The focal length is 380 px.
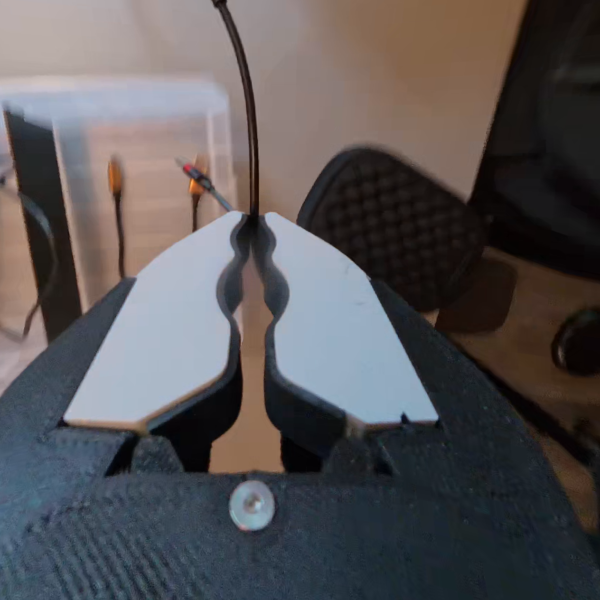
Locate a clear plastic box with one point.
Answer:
(11, 232)

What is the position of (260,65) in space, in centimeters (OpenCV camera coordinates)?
(-3.5, -20.7, 30.7)

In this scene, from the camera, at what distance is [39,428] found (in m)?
0.061

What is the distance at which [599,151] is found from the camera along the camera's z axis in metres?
0.327

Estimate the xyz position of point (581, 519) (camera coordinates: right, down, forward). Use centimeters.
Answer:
(102.9, 78.9, 172.3)

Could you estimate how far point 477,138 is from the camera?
373 mm

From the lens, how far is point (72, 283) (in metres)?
0.317

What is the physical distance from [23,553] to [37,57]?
37.0 cm

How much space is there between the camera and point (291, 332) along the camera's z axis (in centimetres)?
8.3

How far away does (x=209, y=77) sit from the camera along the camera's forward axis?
0.302m

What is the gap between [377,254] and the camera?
37.7 centimetres

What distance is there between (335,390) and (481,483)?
0.024 metres

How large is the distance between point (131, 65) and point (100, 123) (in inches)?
2.22

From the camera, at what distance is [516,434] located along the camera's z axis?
0.071 m

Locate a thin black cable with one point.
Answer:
(245,84)

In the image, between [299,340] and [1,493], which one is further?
[299,340]

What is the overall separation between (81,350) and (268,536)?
4.9cm

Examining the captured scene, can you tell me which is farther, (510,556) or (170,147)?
(170,147)
